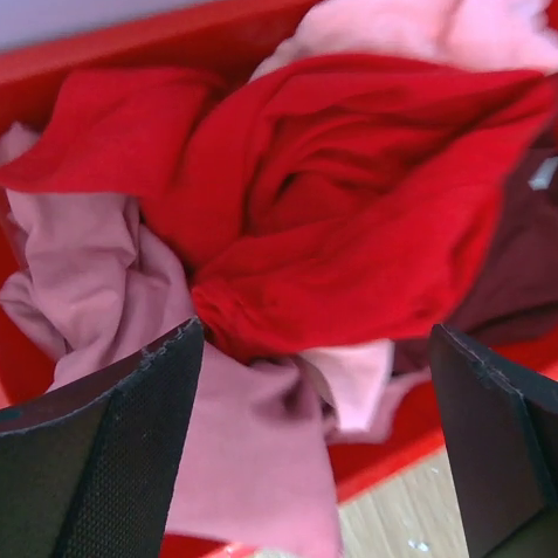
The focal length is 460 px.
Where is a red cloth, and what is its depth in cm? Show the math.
Position in the image: (326, 201)
Endpoints: (273, 74), (290, 352)
Size in the image = √((290 - 273)² + (352 - 74)²) = 279 px
Physical size ≈ 13.8 cm
Distance = focal length · physical size / size in the image = 460 · 13.8 / 279 = 22.8 cm
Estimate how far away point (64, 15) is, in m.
0.22
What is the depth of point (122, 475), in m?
0.09
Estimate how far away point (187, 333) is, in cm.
14.4
